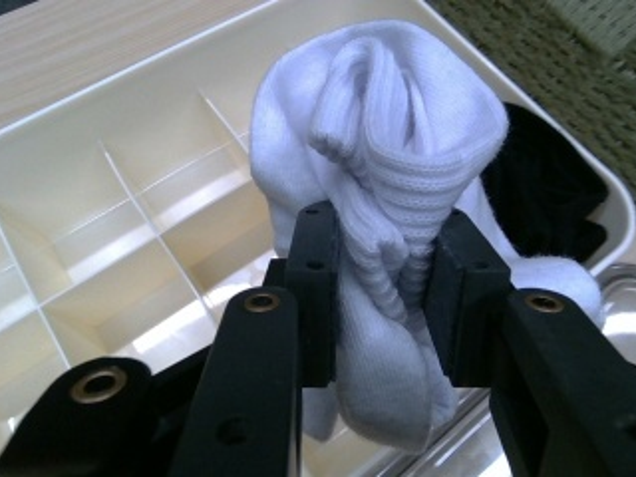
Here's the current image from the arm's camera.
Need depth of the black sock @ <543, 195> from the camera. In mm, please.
Roughly 176 mm.
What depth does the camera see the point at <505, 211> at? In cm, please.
It's 18.0 cm away.
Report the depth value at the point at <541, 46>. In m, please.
Approximately 0.248 m.
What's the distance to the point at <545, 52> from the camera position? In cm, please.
24.7 cm, roughly.
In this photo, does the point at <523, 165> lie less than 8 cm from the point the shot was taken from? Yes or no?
no
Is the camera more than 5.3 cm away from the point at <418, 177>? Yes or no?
yes
